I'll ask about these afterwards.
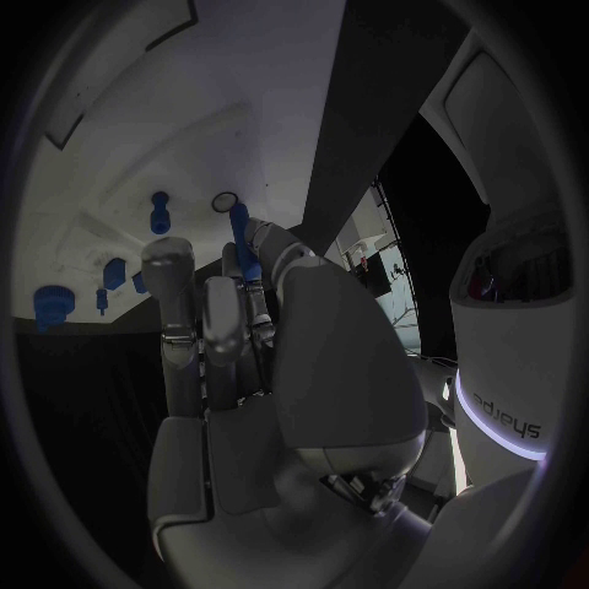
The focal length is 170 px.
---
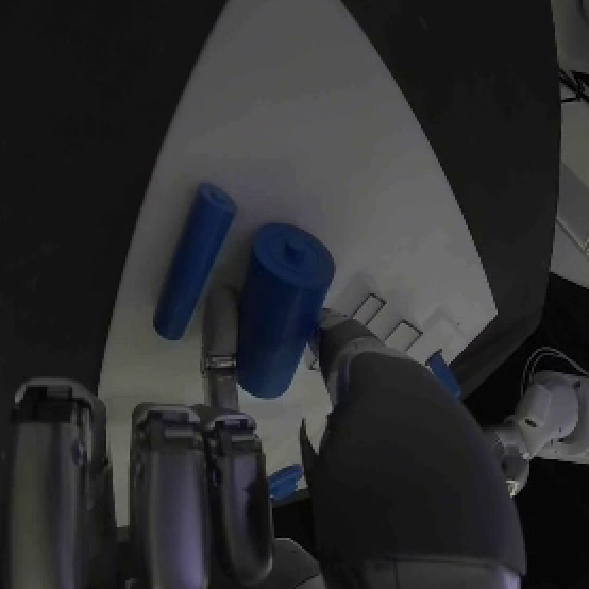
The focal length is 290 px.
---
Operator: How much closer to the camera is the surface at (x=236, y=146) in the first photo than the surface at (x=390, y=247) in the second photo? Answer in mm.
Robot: 76 millimeters.
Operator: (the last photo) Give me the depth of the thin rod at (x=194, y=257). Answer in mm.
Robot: 92 millimeters.
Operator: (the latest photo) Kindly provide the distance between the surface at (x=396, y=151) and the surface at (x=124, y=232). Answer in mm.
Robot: 115 millimeters.
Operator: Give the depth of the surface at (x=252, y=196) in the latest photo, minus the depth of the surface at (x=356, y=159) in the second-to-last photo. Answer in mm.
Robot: -31 millimeters.
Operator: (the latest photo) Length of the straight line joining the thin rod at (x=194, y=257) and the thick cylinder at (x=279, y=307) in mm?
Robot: 32 millimeters.
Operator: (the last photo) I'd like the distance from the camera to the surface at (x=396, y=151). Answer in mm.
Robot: 123 millimeters.
